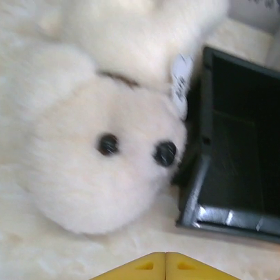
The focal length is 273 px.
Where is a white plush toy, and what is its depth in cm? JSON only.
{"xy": [106, 138], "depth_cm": 16.8}
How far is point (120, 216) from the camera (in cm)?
19.4
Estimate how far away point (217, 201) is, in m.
0.284
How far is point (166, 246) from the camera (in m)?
0.249
